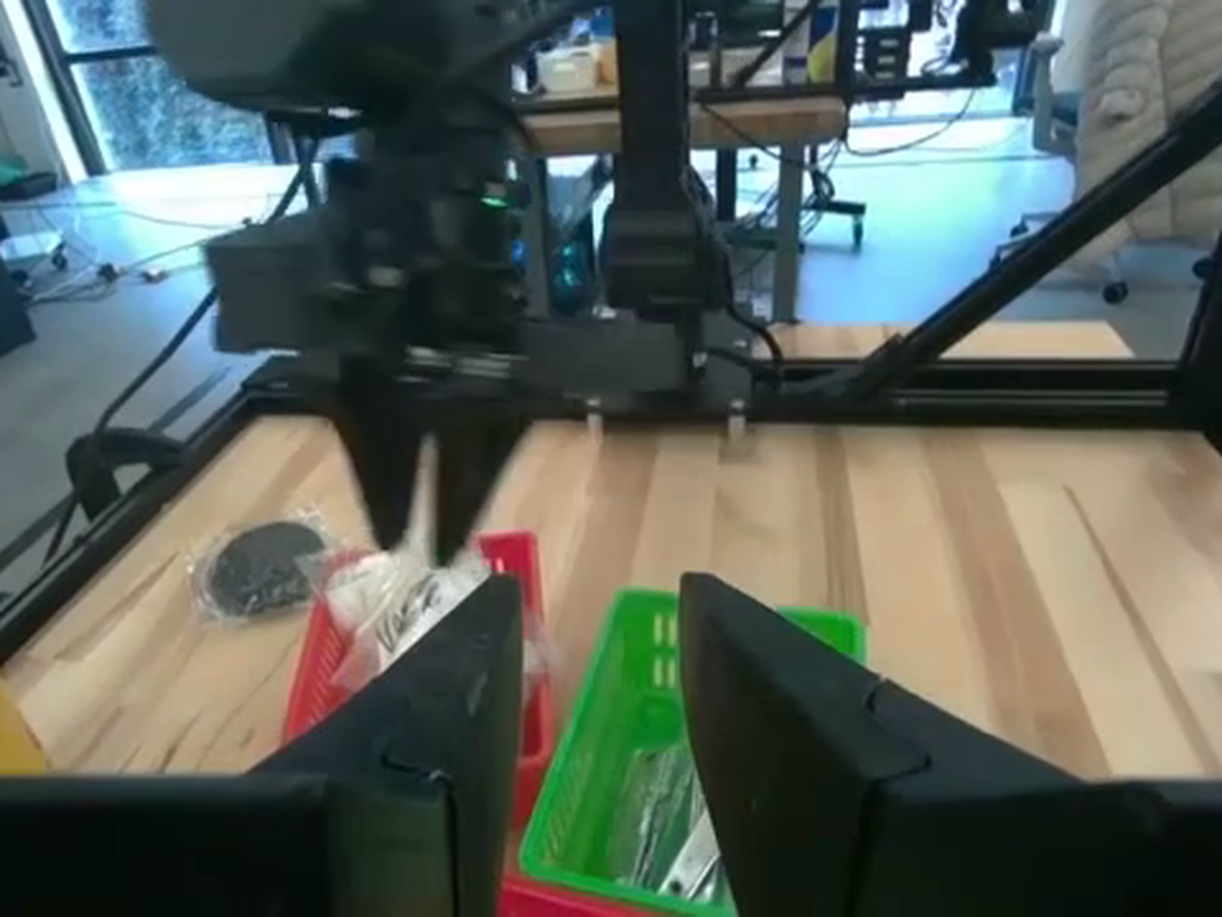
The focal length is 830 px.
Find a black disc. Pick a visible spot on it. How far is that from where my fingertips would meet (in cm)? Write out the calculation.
Where the fingertips would meet: pixel (613, 611), depth ≈ 11.0 cm
Black disc: pixel (258, 576), depth ≈ 52.1 cm
Forward = object depth - fingertip depth = 52.1 - 11.0 = 41.1 cm
Right of the fingertips ≈ -18.7 cm
Down from the fingertips ≈ 5.1 cm
Straight-line distance = √(forward² + right² + down²) = √(41.1² + (-18.7)² + 5.1²) = 45.4 cm
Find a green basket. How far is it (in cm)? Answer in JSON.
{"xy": [625, 722], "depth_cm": 38.6}
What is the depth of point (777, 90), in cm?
175.9
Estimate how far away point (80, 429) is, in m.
2.70
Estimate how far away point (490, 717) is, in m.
0.07
